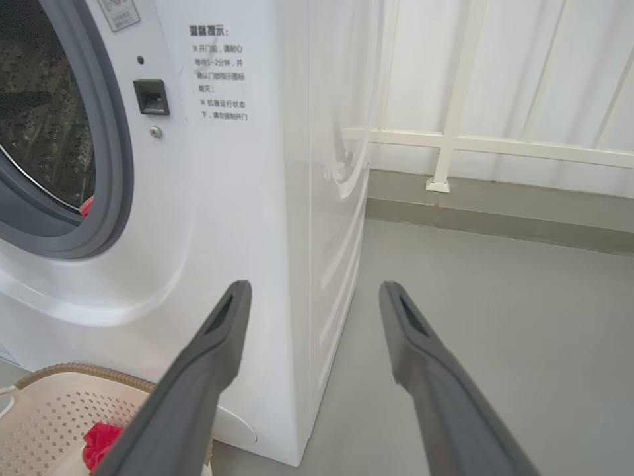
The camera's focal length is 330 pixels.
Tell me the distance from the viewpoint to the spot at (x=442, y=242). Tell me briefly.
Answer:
The spot at (x=442, y=242) has a depth from the camera of 102.4cm.
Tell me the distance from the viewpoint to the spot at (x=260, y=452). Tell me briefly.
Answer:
The spot at (x=260, y=452) has a depth from the camera of 42.4cm.
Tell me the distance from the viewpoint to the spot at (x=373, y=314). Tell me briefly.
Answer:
The spot at (x=373, y=314) has a depth from the camera of 73.3cm.
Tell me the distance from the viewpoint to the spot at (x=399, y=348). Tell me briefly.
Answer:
The spot at (x=399, y=348) has a depth from the camera of 8.7cm.
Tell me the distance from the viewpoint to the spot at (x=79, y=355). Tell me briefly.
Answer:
The spot at (x=79, y=355) has a depth from the camera of 42.6cm.
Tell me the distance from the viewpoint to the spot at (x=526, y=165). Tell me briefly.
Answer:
The spot at (x=526, y=165) has a depth from the camera of 120.1cm.
